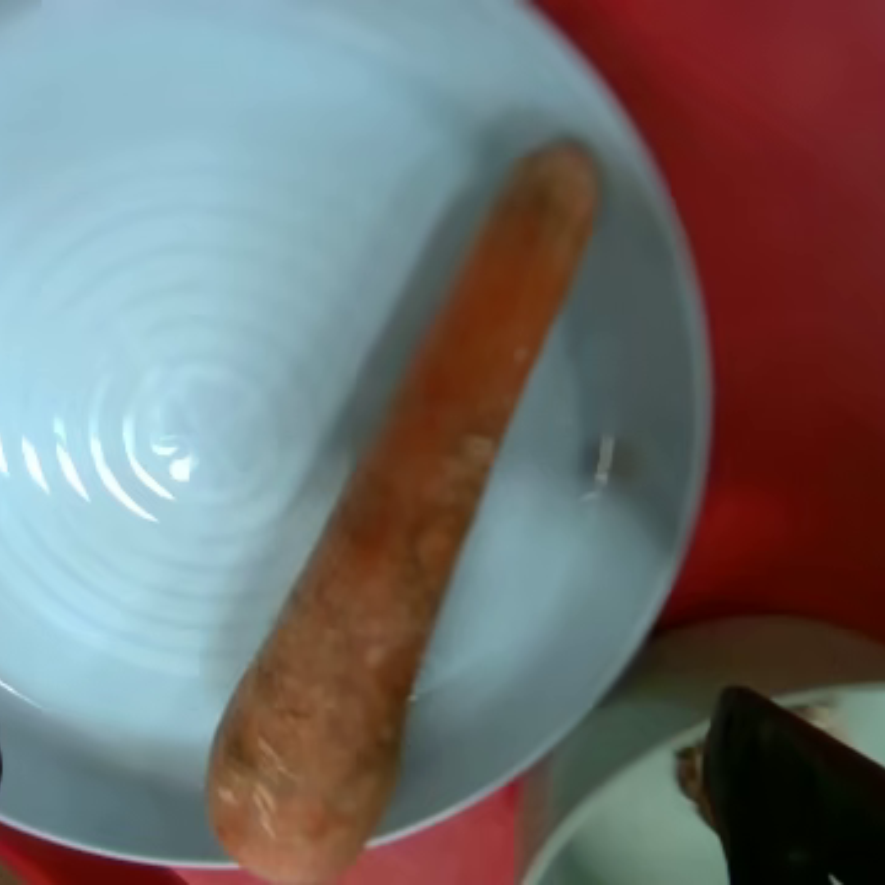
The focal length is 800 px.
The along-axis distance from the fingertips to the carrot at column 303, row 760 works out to 3.2cm.
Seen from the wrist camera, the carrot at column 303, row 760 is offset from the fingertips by 0.9cm to the left.
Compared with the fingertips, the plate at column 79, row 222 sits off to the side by 5.2cm to the left.
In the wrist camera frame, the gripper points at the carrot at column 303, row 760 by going down.
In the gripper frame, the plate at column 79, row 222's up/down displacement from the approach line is 4.4cm up.
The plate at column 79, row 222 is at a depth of 15.2cm.
